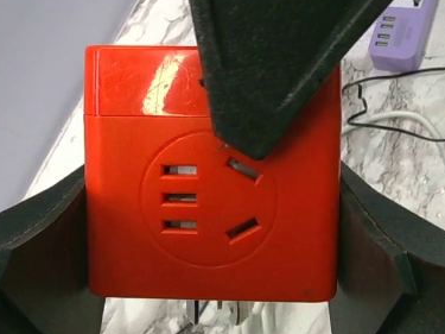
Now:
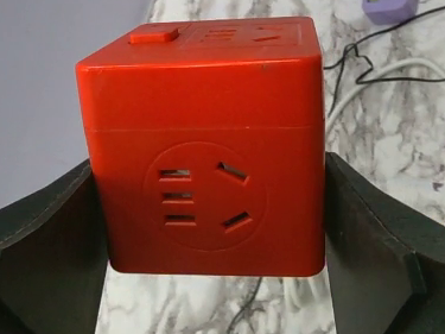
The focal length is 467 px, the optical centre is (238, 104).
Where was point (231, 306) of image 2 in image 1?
[170, 323]
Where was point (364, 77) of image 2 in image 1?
[356, 119]
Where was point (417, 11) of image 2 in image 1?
[421, 65]
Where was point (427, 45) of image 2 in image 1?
[425, 102]
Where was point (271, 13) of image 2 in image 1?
hidden
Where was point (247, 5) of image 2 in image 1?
hidden
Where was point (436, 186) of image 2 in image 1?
hidden
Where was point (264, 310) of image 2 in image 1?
out of view
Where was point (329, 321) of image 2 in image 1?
out of view
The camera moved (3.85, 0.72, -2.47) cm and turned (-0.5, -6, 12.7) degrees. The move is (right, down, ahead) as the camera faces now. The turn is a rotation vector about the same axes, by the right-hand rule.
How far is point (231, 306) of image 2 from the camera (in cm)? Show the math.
Match in image 1: (170, 323)
Lens distortion: small
Without the rotation = (170, 323) rotated by (0.5, 6, -12.7) degrees = (268, 321)
Disparity in x = 268 − 231 = 37 px
Pixels from centre = 268 − 238 = 30 px
Depth = (focal length × move right − pixels from centre × move ahead) ÷ disparity = (467 × 3.85 − 30 × (-2.47)) ÷ 37 = (1797.95 − (-74.1)) ÷ 37 = 1872.05 ÷ 37 = 50.6 cm
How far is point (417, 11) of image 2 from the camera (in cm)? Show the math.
Match in image 1: (421, 65)
Lens distortion: small
Without the rotation = (421, 65) rotated by (0.5, 6, -12.7) degrees = (465, 12)
Disparity in x = 465 − 417 = 48 px
Pixels from centre = 465 − 238 = 227 px
Depth = (focal length × move right − pixels from centre × move ahead) ÷ disparity = (467 × 3.85 − 227 × (-2.47)) ÷ 48 = (1797.95 − (-560.69)) ÷ 48 = 2358.64 ÷ 48 = 49.1 cm
